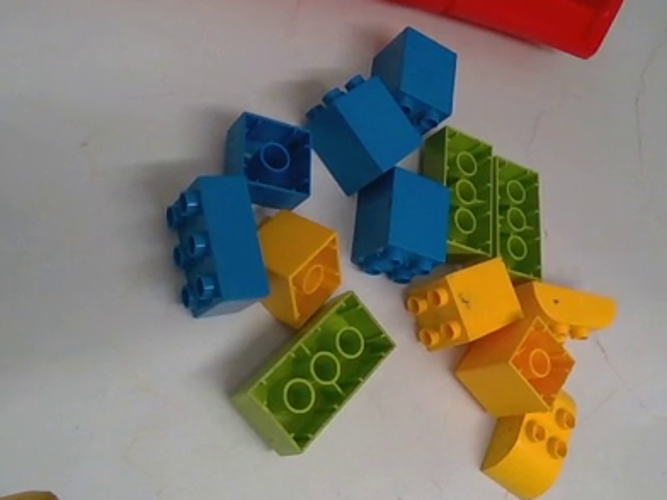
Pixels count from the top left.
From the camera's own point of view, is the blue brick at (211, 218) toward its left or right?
left

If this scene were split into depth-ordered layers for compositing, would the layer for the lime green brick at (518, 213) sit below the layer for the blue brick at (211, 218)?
yes

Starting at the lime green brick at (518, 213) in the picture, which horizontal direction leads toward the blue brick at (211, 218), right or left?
left

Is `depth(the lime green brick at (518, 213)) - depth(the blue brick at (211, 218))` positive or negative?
positive

